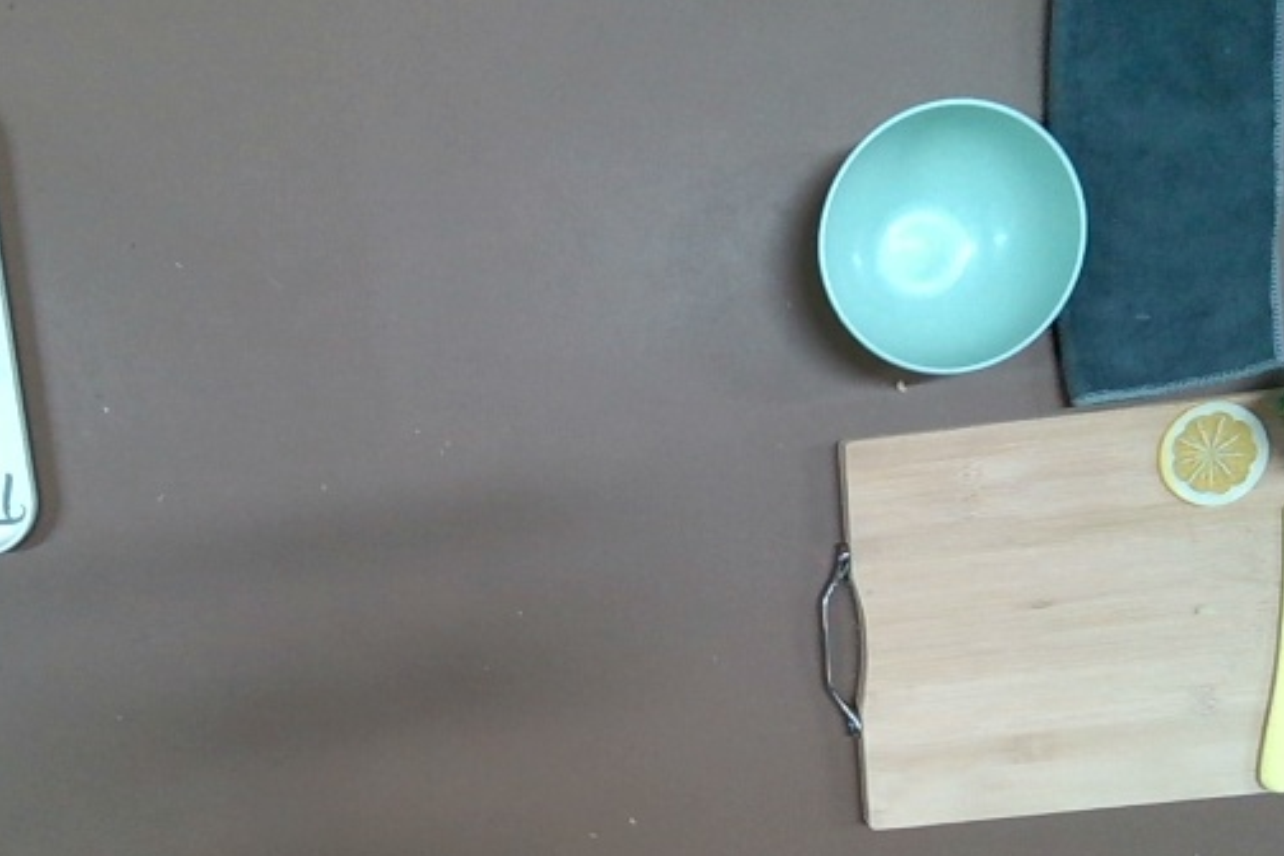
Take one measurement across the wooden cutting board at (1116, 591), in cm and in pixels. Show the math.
True size ≈ 23.5 cm
Edge pixels: (1100, 411), (1135, 802)
Apparent size = √((1135 − 1100)² + (802 − 411)²) = 393 px
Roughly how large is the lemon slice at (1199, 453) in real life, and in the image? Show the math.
True size ≈ 5.9 cm
Edge pixels: (1160, 453), (1267, 453)
Apparent size = 1267 − 1160 = 107 px
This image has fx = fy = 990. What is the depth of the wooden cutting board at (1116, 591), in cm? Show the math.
Distance from the camera = focal length × true size ÷ apparent size = 990 × 23.5 ÷ 393 = 59.2 cm
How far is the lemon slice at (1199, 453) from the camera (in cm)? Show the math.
Distance from the camera = focal length × true size ÷ apparent size = 990 × 5.9 ÷ 107 = 54.6 cm
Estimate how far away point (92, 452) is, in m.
0.578
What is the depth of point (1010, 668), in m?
0.571
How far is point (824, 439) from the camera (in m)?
0.564
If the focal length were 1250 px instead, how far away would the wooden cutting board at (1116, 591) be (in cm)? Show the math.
Distance from the camera = focal length × true size ÷ apparent size = 1250 × 23.5 ÷ 393 = 74.7 cm
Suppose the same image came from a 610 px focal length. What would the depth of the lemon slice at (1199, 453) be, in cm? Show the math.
Distance from the camera = focal length × true size ÷ apparent size = 610 × 5.9 ÷ 107 = 33.6 cm
